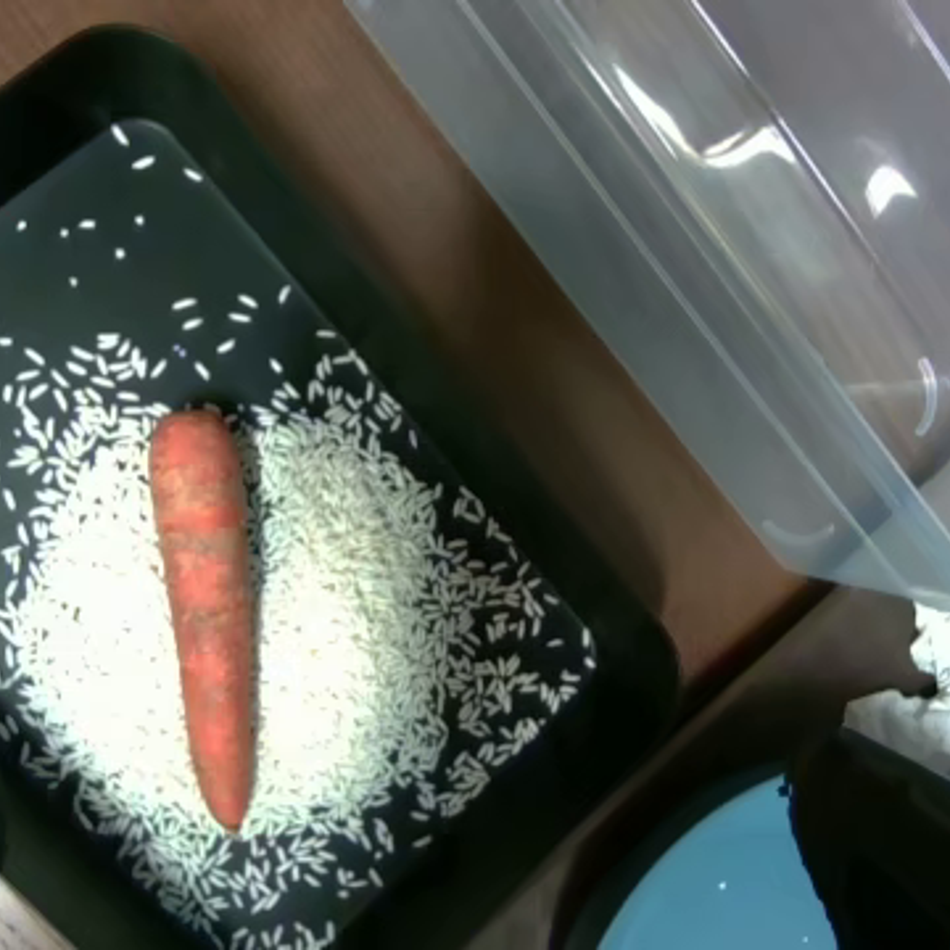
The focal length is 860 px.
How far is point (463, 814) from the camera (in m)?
0.298
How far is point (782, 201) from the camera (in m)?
0.328
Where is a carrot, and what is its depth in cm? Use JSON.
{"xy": [193, 457], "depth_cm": 25.3}
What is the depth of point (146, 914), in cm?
27.2
